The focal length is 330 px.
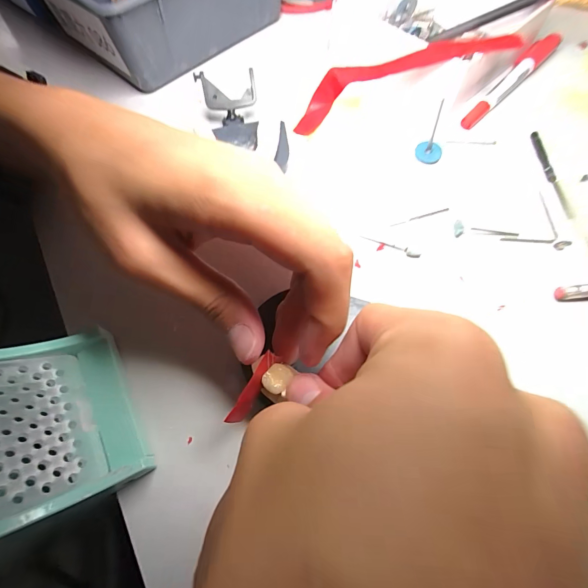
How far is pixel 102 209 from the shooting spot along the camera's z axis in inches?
5.02

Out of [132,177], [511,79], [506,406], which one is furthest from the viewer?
[511,79]

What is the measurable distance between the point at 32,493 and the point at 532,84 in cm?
42.1

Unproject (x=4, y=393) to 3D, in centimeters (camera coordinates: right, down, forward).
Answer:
(-12.4, 4.3, 14.4)

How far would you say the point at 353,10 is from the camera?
12.37 inches

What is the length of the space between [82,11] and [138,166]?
0.22 meters

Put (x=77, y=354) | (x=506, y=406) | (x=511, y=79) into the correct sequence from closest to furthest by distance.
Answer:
1. (x=506, y=406)
2. (x=77, y=354)
3. (x=511, y=79)

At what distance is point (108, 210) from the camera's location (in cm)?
12.6

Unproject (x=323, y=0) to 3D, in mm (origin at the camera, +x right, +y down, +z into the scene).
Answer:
(28, -282, 322)

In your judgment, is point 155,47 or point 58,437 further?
point 155,47

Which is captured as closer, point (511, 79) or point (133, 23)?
point (133, 23)

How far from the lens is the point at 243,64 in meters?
0.33

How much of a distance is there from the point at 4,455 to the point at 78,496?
3.2 centimetres

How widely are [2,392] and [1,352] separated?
0.02 metres

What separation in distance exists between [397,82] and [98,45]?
0.23 m

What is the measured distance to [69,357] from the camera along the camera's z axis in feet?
0.56

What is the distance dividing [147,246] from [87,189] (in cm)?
3.3

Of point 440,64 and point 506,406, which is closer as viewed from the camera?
point 506,406

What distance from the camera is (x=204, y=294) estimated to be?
138 mm

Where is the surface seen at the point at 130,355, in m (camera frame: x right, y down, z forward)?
(-0.089, 0.034, 0.182)

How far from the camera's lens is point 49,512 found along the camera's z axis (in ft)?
0.42

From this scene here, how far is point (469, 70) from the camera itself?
0.757ft

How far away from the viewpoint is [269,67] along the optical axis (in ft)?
1.21
